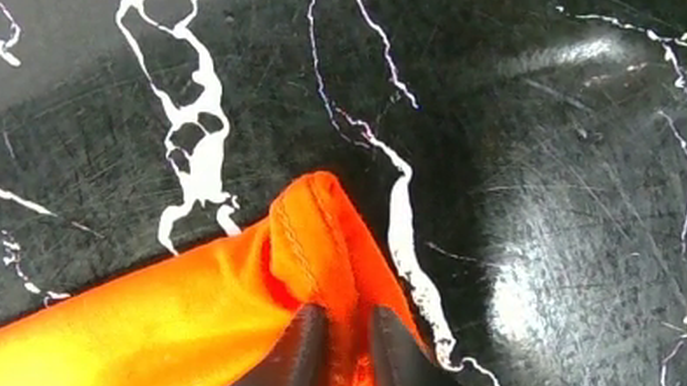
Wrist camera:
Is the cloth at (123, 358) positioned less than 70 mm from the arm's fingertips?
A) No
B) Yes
B) Yes
